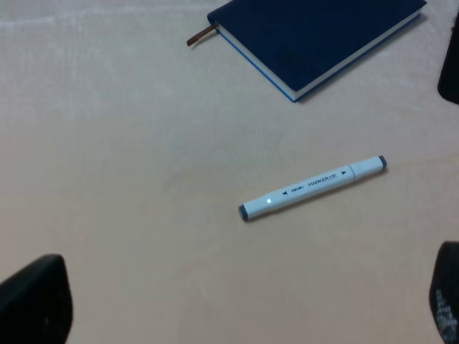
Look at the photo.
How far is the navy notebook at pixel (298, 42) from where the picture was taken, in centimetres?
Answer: Approx. 48.4 centimetres
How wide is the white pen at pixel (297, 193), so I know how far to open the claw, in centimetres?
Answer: Approx. 1.6 centimetres
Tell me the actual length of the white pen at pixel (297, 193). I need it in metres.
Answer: Approx. 0.149 metres
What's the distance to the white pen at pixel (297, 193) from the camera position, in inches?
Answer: Approx. 15.6 inches
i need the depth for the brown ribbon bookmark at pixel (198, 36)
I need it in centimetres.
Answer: Approx. 49.3 centimetres
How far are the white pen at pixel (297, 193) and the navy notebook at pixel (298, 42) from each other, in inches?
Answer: Approx. 7.3 inches
